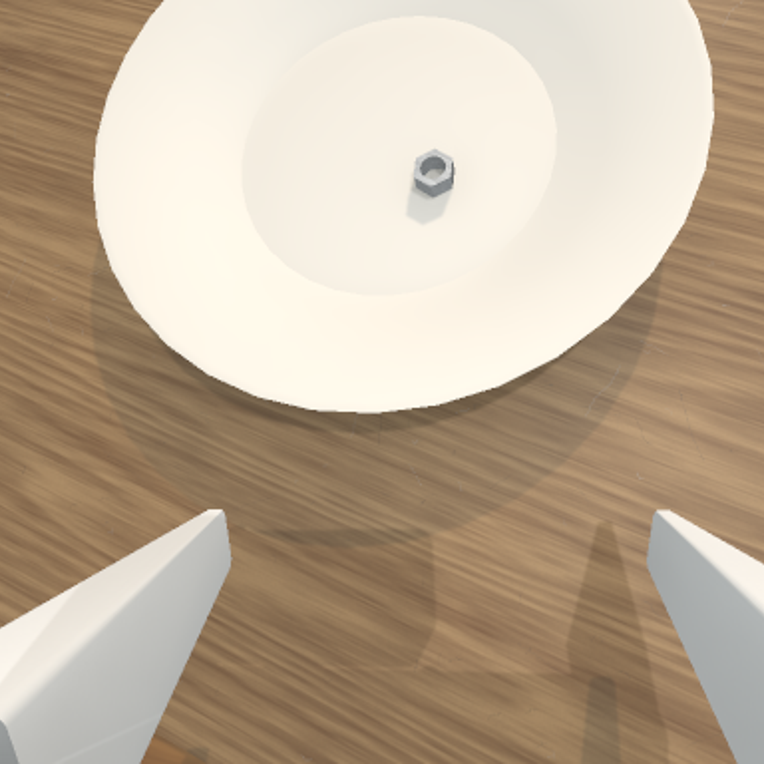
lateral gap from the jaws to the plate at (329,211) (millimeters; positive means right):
-39
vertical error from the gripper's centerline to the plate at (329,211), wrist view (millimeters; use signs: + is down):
-76
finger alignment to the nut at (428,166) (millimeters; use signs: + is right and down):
(-4, -91)
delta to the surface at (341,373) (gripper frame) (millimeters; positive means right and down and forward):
(-29, -30, 38)
